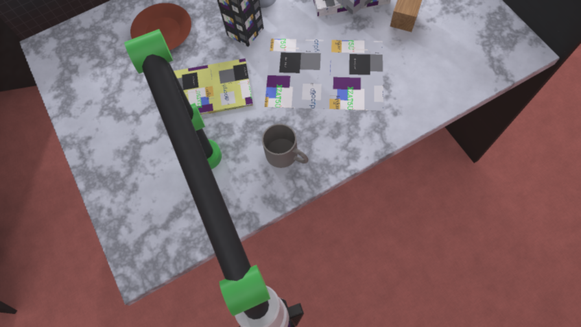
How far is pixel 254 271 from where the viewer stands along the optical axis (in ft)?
2.06

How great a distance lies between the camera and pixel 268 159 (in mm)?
1046

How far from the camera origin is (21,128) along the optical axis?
6.322 ft

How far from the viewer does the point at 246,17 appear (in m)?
1.11

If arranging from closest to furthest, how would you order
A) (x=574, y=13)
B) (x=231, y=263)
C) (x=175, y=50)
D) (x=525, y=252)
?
(x=231, y=263), (x=574, y=13), (x=175, y=50), (x=525, y=252)

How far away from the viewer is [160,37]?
687 millimetres

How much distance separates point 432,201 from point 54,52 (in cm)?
136.4

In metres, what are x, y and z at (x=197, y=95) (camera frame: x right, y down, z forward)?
(-0.237, -0.173, 1.137)

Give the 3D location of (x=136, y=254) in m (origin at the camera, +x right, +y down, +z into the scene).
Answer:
(-0.344, 0.204, 0.997)

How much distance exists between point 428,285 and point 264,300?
3.701 ft

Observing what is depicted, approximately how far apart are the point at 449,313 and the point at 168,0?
1367 millimetres

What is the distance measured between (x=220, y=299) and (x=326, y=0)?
107.3 centimetres

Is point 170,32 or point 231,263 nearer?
point 231,263

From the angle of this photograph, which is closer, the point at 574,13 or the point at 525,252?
the point at 574,13

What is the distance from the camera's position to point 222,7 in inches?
43.56

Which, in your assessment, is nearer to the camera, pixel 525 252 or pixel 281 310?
pixel 281 310

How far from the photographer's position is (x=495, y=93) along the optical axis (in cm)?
110.7

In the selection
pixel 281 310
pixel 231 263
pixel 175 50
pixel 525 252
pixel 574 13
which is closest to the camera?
pixel 231 263

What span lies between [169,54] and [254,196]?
1.415ft

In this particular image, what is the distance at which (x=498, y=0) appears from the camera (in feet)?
3.99

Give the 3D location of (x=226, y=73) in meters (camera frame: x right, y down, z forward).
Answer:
(-0.166, -0.233, 1.158)

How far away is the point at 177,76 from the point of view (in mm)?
1162

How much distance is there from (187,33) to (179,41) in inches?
1.25
